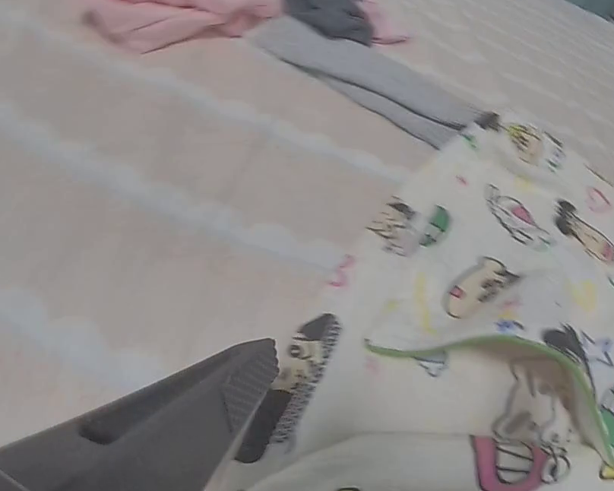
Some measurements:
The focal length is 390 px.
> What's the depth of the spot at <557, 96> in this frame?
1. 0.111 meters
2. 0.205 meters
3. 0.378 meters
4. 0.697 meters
3
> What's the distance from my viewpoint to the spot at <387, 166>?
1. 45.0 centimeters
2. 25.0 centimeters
2
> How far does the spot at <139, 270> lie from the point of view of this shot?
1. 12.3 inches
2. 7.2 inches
2
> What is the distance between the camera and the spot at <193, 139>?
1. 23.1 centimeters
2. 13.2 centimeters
1
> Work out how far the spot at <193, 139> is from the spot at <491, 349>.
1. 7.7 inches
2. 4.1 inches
1
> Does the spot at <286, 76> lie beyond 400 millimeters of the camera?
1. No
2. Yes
1
